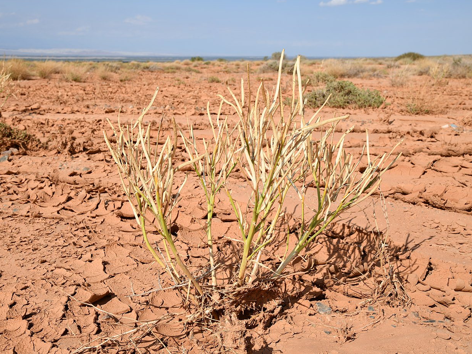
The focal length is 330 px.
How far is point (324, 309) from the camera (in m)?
1.979
